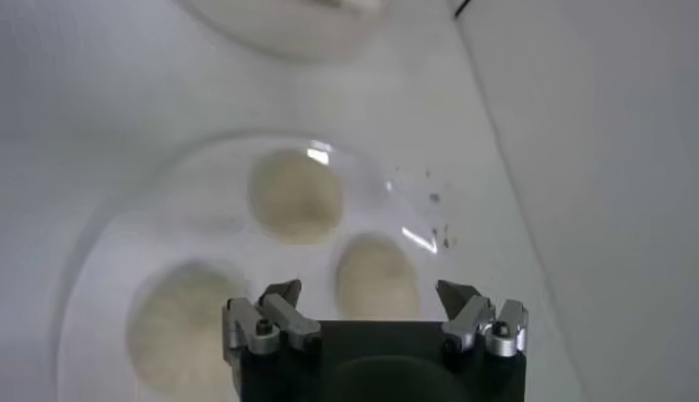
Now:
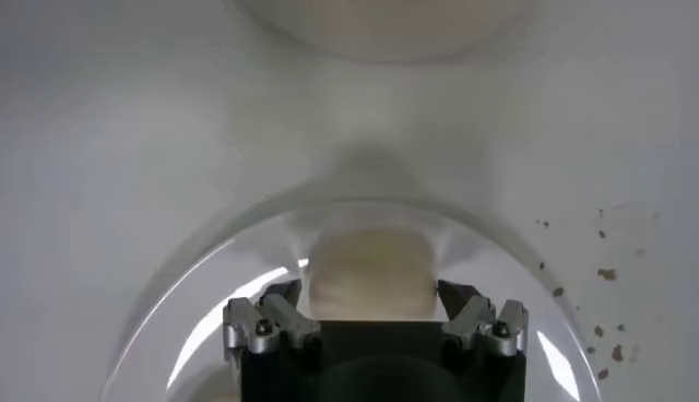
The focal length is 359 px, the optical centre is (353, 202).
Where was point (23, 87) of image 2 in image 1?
out of view
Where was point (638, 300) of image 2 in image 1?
[459, 195]
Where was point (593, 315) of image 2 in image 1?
[437, 203]
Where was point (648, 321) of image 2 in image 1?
[466, 207]
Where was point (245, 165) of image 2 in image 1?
[191, 88]
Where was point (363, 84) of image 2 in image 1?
[281, 43]
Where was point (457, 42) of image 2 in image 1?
[343, 27]
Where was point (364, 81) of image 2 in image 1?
[282, 41]
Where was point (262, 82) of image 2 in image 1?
[203, 30]
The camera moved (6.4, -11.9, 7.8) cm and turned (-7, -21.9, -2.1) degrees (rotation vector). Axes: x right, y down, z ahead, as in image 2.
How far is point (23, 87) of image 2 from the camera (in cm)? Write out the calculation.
Match in image 1: out of view, so can't triangulate
Depth ≈ 25.6 cm
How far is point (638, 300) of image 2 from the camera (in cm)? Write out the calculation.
Match in image 1: (459, 195)
Lens distortion: small
Without the rotation = (459, 195) rotated by (7, 21.9, 2.1) degrees = (641, 151)
Parallax in y = 151 − 300 = -149 px
Pixels from centre = 151 − 202 = -51 px
Depth = (focal length × move down − pixels from centre × move ahead) ÷ parallax = (359 × (-11.9) − (-51) × 7.8) ÷ (-149) = (-4272.1 − (-397.8)) ÷ (-149) = -3874.3 ÷ (-149) = 26.0 cm
